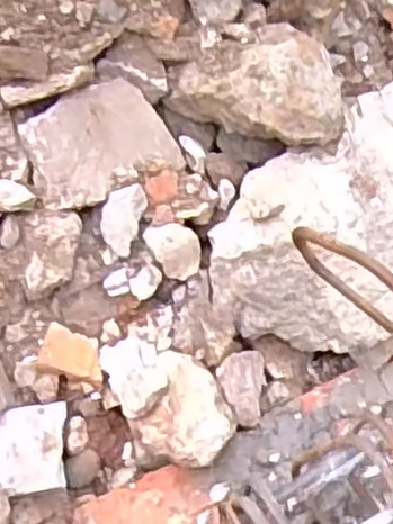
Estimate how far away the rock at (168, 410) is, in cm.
73.4
